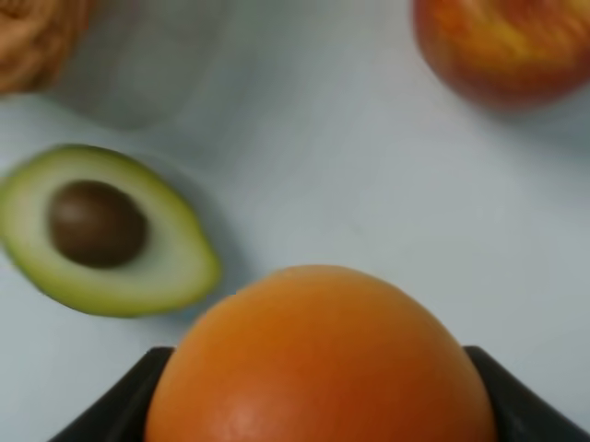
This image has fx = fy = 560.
Find the distance between the spot at pixel 498,61 and the camera. Use centimeters. Roughly is fine. Roughly 20 centimeters.
43 centimeters: is the apple @ 507,47 farther than that from the camera? Write 1 for yes and 0 for no. 0
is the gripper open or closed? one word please open
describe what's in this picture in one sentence a dark gripper holds an orange round fruit over a pale surface, with a halved avocado, a red and yellow apple, and part of a brown woven-looking object nearby.
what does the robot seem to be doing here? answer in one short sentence it seems to be picking up or moving an orange round fruit.
